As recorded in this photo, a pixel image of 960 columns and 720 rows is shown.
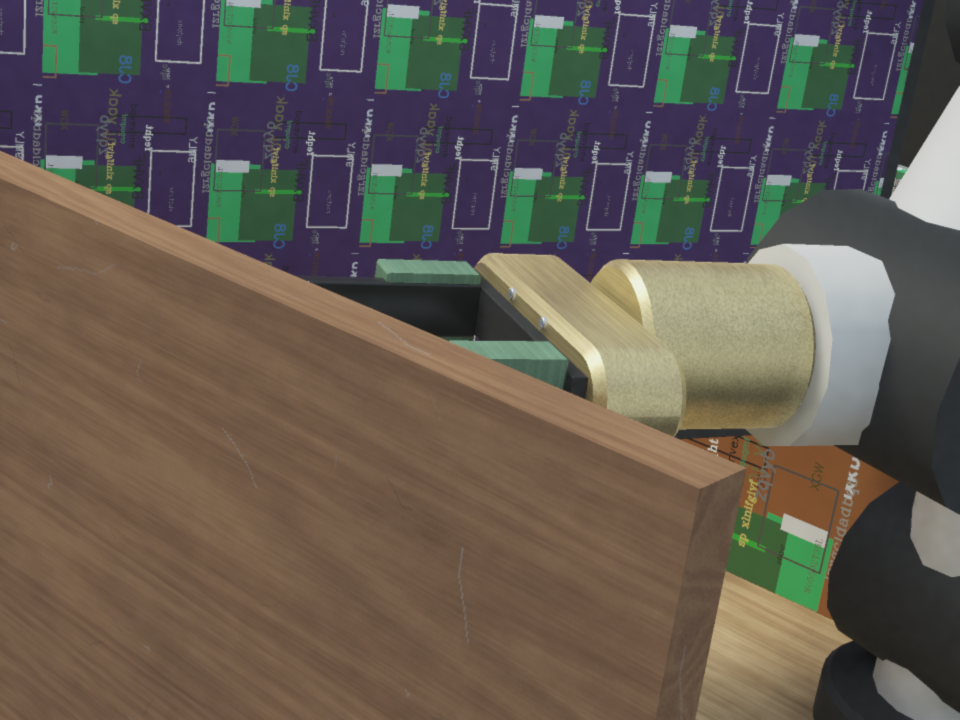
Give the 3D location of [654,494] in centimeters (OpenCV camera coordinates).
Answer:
(4.0, 3.1, 34.1)

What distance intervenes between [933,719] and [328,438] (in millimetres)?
558

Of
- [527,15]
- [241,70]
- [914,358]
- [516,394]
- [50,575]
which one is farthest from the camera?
[527,15]

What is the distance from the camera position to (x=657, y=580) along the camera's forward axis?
0.345 metres

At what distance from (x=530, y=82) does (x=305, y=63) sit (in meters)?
0.124

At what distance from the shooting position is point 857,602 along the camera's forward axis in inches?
33.98

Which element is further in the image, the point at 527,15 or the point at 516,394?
the point at 527,15

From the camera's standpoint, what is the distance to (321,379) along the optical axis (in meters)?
0.411

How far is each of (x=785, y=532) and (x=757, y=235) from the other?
258 mm

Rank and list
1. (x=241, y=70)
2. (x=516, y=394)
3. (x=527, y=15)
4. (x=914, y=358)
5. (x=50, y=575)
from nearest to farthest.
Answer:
(x=516, y=394) → (x=50, y=575) → (x=914, y=358) → (x=241, y=70) → (x=527, y=15)

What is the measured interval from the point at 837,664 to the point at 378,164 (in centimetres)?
41.7

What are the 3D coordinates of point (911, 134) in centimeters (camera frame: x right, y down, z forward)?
(41.7, -21.8, 142.9)

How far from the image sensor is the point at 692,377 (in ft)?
1.851

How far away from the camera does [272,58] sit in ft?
2.370

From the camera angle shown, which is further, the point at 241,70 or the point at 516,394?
the point at 241,70

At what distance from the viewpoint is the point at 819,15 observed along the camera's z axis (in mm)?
835

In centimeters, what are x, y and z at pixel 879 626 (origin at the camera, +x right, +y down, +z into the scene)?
(23.1, 15.4, 85.2)

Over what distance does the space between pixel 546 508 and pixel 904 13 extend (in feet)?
1.946

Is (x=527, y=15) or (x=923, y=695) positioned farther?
(x=923, y=695)

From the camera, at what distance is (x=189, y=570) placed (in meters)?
0.471

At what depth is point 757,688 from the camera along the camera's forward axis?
93.0 centimetres

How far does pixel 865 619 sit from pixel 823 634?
5.85 inches

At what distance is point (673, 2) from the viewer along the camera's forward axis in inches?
31.34
